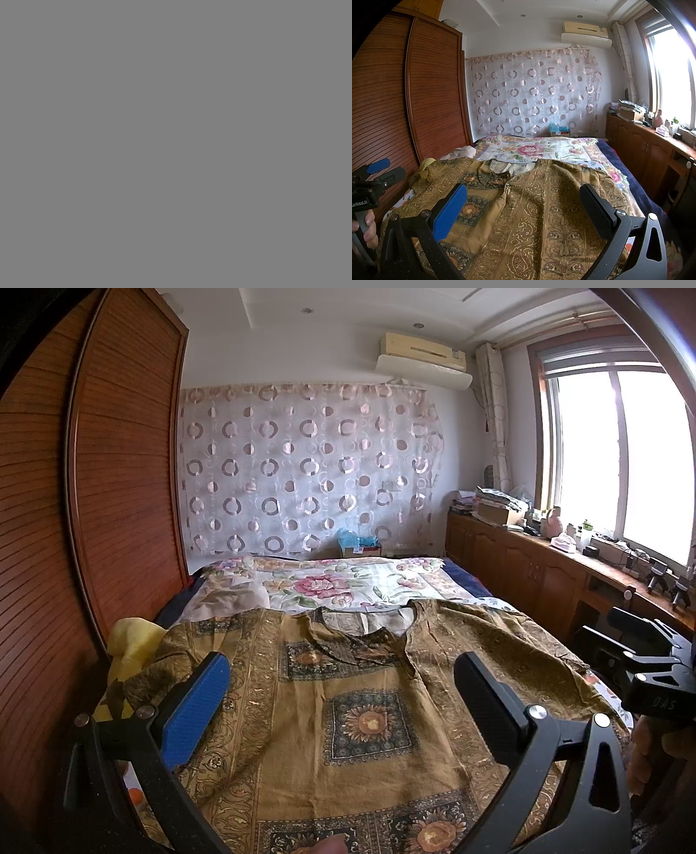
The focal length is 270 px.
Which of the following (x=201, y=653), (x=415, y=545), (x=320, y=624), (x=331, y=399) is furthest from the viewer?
(x=415, y=545)

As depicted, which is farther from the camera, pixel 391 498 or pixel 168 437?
pixel 391 498

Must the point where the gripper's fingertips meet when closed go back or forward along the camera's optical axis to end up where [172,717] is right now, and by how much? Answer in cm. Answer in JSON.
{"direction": "back", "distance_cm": 6.8}

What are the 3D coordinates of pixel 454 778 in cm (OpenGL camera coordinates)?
(10.8, -18.8, -19.1)

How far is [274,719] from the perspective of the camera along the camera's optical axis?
267 millimetres

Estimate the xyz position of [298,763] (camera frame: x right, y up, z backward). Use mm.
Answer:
(-42, -172, -213)

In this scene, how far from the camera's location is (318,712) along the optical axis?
0.28 m

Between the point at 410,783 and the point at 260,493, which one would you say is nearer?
the point at 410,783

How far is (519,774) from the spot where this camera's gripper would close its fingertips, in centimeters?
10.0

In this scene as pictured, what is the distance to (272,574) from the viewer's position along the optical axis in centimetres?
135.6

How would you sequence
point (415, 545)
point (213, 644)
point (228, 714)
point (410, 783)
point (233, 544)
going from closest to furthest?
point (410, 783), point (228, 714), point (213, 644), point (233, 544), point (415, 545)

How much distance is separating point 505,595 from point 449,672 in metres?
1.63

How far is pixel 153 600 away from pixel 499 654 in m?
1.12

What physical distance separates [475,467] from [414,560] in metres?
1.37

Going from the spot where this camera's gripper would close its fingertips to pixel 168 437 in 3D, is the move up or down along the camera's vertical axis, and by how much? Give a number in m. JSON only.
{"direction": "up", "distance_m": 0.703}

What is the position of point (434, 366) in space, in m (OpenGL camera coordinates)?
(0.730, 1.699, -1.530)

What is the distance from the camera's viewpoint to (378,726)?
26.3cm

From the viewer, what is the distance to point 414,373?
167.4cm

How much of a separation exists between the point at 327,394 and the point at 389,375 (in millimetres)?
556

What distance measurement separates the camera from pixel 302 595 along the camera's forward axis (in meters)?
1.17

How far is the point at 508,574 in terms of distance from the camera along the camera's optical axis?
159.9 cm

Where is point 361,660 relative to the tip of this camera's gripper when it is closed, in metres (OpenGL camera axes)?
(0.028, -0.076, -0.238)

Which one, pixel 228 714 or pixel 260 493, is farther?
pixel 260 493

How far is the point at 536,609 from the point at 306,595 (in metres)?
1.38

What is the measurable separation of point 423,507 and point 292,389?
4.878ft

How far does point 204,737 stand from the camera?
21.9 cm

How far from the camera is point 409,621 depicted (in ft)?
1.54
